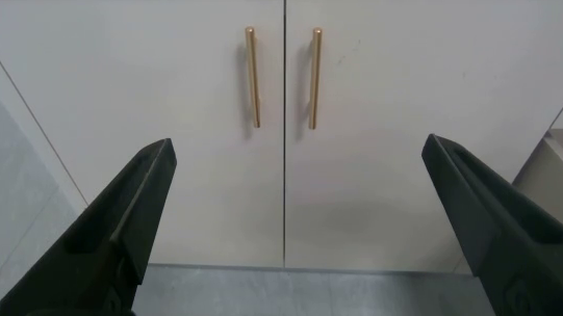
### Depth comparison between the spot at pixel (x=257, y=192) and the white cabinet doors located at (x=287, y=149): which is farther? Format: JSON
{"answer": "spot at pixel (x=257, y=192)"}

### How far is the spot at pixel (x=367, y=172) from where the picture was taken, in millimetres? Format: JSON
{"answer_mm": 514}

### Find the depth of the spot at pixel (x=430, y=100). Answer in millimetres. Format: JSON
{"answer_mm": 429}

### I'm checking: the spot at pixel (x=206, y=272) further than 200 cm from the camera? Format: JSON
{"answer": false}

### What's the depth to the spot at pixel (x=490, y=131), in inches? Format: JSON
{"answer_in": 18.2}

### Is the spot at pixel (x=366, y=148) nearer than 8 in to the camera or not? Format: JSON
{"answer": false}

